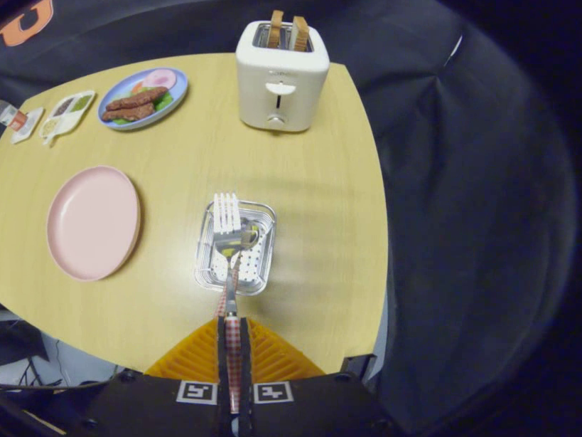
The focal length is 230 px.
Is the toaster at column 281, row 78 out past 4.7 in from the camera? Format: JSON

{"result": true}

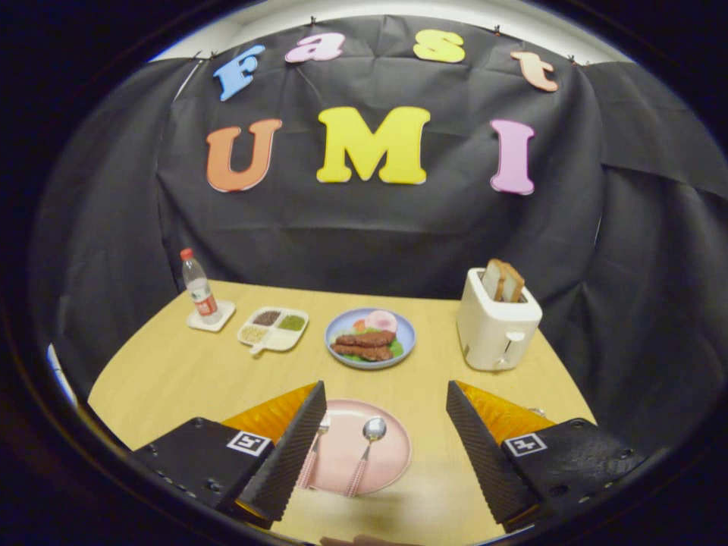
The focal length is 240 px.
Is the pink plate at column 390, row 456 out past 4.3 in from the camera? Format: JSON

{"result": true}

